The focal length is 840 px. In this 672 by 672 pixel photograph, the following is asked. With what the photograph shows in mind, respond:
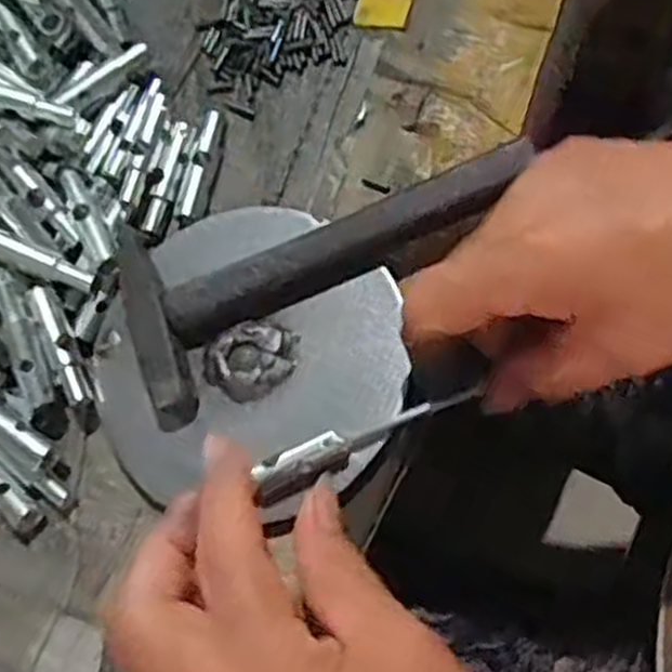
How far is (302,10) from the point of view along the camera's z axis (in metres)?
0.392

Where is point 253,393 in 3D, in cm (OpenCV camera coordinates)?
(-3.1, 2.3, 33.5)

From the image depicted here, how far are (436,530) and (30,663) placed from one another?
0.748ft

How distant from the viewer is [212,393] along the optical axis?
0.343 meters

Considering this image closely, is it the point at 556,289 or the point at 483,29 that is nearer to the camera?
the point at 556,289

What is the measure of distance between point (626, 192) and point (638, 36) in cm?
70.7

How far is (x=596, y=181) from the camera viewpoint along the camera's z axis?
0.259m

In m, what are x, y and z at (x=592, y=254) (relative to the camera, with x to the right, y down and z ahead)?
(0.077, -0.024, 0.248)

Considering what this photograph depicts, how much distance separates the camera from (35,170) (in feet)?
1.220

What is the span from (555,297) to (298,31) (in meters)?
0.201

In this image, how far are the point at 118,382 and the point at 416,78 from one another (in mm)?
180

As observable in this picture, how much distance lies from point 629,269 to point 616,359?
0.101ft

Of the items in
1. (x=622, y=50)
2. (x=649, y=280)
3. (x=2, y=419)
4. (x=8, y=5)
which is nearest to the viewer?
(x=649, y=280)

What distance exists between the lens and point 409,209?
33.1cm

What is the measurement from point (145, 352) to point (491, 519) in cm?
24.3

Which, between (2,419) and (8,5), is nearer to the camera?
(2,419)

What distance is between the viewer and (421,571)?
47.9cm

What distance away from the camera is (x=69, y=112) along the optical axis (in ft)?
1.241

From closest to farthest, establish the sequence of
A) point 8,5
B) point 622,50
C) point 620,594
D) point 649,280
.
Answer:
point 649,280
point 8,5
point 620,594
point 622,50

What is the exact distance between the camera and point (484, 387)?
0.308 m

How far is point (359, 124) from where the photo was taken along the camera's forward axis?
370 mm

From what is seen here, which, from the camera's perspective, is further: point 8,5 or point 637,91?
point 637,91

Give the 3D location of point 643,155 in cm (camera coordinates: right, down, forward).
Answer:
(10.0, -5.9, 26.5)
